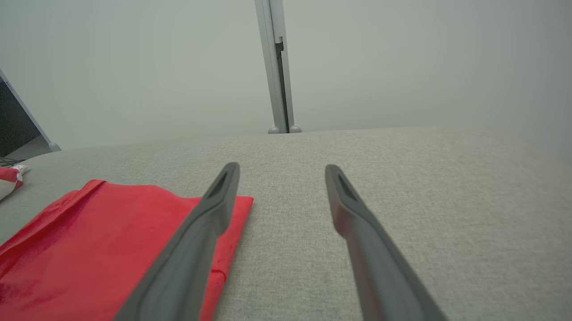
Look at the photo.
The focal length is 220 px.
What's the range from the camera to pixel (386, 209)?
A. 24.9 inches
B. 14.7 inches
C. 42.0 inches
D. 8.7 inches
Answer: D. 8.7 inches
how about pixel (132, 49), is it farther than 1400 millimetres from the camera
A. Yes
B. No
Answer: B. No
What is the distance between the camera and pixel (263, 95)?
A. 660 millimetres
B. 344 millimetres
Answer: A. 660 millimetres
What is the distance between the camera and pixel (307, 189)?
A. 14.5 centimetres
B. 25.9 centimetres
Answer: B. 25.9 centimetres
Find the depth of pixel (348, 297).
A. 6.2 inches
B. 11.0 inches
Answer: A. 6.2 inches
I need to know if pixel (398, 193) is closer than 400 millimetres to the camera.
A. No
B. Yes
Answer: B. Yes
